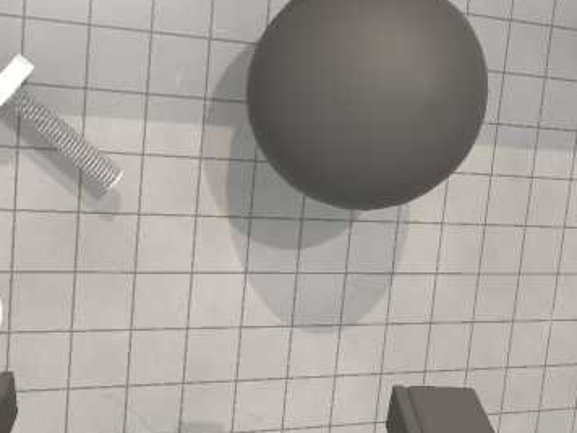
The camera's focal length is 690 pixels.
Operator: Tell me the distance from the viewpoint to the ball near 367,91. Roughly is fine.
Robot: It's 165 mm away.
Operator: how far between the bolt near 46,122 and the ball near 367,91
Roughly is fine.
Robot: Looks like 88 mm.
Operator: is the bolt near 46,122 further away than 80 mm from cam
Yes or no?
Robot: Yes.
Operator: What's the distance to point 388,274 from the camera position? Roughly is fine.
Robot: Around 252 mm.
